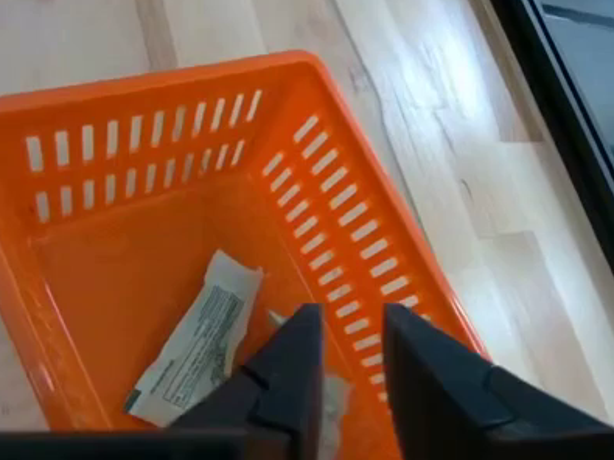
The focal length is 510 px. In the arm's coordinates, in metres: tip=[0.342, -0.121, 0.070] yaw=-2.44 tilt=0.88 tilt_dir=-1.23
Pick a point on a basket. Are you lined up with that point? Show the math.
Basket: at (120, 176)
Going straight down, the gripper lands at: (254, 388)
Error right in the picture ≈ -0.055 m
Error up in the picture ≈ 0.059 m
Picture right, in the arm's axes = (cos(yaw), sin(yaw)) = (cos(-2.44), sin(-2.44)) = (-0.764, -0.645)
Picture up, in the arm's axes = (-sin(yaw), cos(yaw)) = (0.645, -0.764)
Move = error right × picture right + error up × picture up = -0.055 × (-0.764, -0.645) + 0.059 × (0.645, -0.764) = (0.080, -0.010) m
Goal = tip + move = (0.342, -0.121) + (0.080, -0.010) = (0.422, -0.131) m
Length of the move = √(0.080² + (-0.010)²) = 0.081 m
Lined up (within 0.02 m)? 0.081 ≥ 0.02, so no
